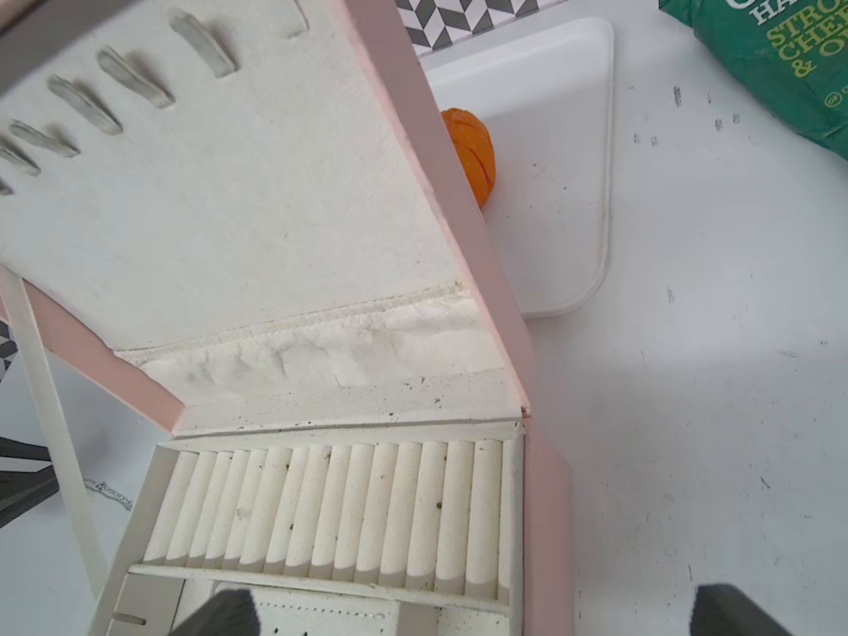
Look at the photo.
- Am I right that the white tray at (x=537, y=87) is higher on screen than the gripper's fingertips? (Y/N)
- Y
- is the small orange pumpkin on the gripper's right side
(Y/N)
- Y
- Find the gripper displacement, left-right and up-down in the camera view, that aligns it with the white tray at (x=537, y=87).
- Right: 7.3 centimeters and up: 9.3 centimeters
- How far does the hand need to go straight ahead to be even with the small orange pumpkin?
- 28.0 centimeters
